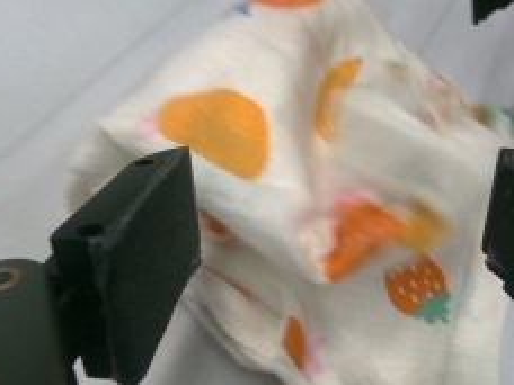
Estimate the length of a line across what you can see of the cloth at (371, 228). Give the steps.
True span ≈ 13.4 cm
Edges: (153, 80), (501, 317)
Apparent span = sqrt((501 - 153)^2 + (317 - 80)^2) = 421 px
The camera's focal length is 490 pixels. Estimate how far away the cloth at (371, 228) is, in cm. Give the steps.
Depth = focal length * true span / apparent span = 490 * 13.4 / 421 = 15.6 cm
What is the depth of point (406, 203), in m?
0.141
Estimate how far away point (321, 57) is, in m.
0.158
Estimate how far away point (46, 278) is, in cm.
7.4
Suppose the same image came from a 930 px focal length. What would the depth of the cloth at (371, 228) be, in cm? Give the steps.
Depth = focal length * true span / apparent span = 930 * 13.4 / 421 = 29.6 cm
